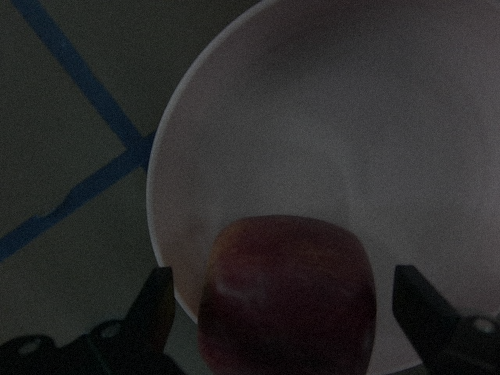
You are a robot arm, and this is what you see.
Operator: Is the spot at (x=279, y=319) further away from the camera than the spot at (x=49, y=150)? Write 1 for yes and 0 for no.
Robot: 0
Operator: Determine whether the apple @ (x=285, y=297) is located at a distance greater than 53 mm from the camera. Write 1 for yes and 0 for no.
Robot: 1
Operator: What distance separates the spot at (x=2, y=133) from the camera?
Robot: 171 mm
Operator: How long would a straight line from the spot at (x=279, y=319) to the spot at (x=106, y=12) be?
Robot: 146 mm
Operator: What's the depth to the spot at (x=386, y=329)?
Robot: 205 mm
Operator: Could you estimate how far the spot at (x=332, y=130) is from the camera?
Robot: 178 mm
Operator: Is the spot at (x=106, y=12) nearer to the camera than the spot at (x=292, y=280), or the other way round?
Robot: The spot at (x=292, y=280)
